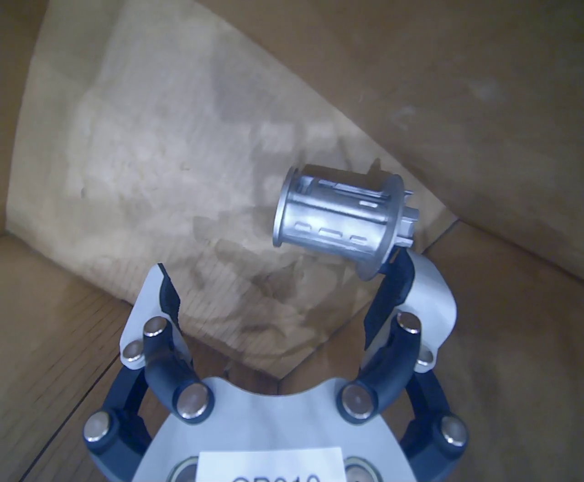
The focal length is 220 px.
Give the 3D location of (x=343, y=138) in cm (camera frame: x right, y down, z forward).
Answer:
(3.4, -6.2, 13.1)

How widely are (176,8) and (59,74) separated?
0.300 ft

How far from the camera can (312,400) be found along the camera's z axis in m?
0.063

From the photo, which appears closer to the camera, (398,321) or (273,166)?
(398,321)

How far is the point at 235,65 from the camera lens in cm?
11.9

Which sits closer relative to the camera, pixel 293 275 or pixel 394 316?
pixel 394 316

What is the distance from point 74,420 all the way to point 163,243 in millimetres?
119

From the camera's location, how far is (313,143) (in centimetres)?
13.3

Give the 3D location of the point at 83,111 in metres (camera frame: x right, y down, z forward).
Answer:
(-0.132, -0.086, 0.133)

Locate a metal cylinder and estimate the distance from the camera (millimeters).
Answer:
(339, 220), 111 millimeters

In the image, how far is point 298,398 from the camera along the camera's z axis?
0.207ft

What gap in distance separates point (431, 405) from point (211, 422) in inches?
2.73

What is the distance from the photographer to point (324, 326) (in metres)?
0.188

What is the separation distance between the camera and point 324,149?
134 millimetres

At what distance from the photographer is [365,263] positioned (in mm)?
116

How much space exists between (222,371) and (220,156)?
7.01 inches

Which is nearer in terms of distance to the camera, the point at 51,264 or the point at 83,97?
the point at 83,97

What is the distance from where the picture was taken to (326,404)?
0.061 metres
